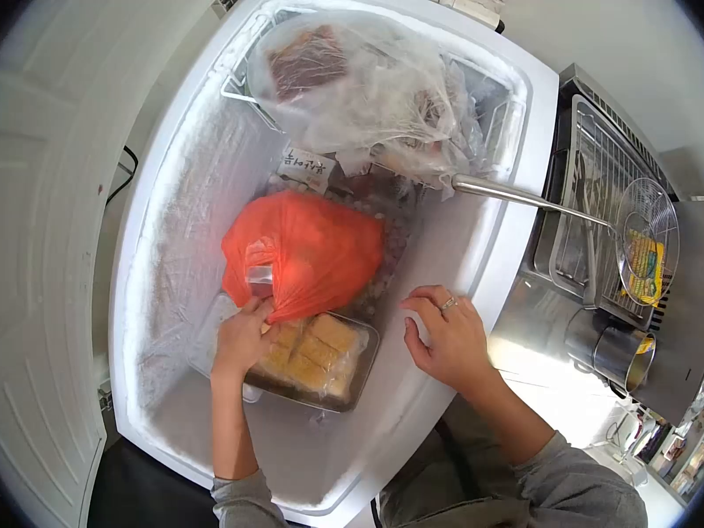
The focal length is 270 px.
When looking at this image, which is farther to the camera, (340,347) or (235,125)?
(340,347)

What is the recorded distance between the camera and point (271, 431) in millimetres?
606

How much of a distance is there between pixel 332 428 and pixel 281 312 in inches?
13.65

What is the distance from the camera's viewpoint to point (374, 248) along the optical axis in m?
0.514

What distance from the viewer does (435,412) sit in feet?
1.018

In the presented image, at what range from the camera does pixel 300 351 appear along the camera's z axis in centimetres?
48.1

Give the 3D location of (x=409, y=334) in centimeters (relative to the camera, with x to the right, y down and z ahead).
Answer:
(6.6, 8.1, 29.7)

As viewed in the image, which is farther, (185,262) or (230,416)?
(185,262)

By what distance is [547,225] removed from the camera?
0.324m

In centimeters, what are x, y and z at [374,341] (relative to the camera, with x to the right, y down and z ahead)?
(4.7, 16.3, 54.8)

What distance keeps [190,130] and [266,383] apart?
1.566 feet

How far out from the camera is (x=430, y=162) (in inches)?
11.23

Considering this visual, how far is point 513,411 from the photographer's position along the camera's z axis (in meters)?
0.264

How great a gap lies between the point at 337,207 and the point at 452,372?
0.334 m

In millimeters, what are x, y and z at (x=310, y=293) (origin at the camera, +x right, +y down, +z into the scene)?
(-71, 50, 451)

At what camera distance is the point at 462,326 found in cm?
26.3

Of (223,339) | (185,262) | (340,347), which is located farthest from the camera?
(340,347)

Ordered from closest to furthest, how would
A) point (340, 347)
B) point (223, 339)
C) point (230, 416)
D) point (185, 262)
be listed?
point (230, 416) → point (223, 339) → point (185, 262) → point (340, 347)

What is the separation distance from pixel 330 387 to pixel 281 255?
279mm

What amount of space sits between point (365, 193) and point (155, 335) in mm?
620

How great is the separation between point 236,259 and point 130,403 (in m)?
0.355

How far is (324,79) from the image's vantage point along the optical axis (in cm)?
25.1

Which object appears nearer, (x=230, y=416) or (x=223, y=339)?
(x=230, y=416)
